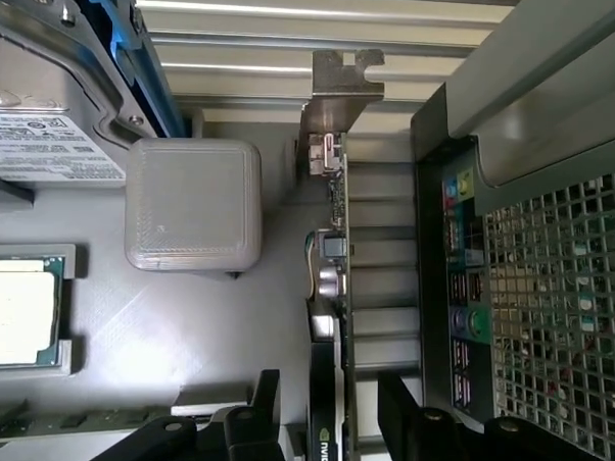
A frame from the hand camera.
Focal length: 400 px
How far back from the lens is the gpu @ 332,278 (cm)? 15.0
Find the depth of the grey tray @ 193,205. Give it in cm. 8.1
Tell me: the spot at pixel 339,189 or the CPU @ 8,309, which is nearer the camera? spot at pixel 339,189
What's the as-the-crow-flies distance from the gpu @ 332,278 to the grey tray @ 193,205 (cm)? 7.9
